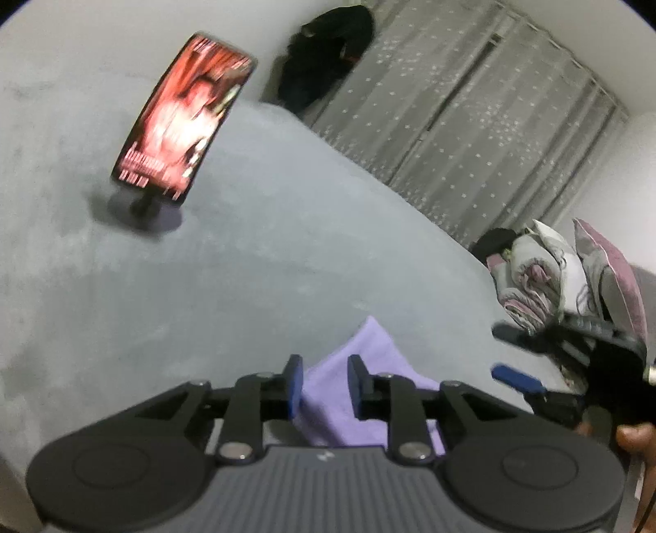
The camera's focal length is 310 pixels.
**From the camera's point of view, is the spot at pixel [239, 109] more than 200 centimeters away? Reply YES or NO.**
NO

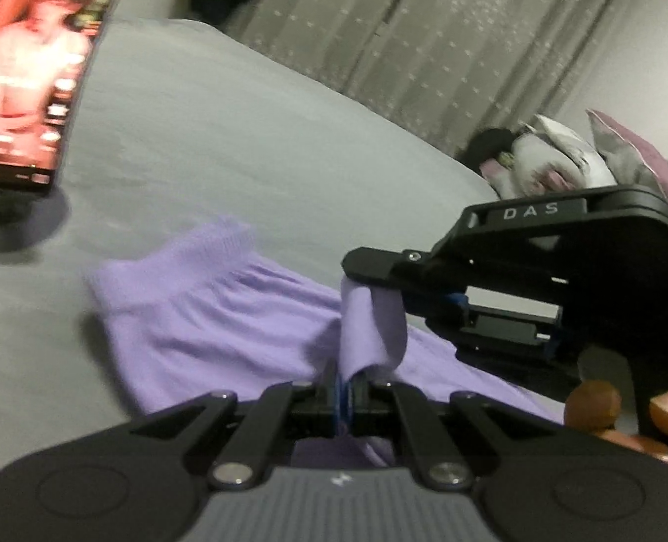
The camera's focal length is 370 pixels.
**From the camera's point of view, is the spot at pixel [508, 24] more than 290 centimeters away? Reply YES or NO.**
NO

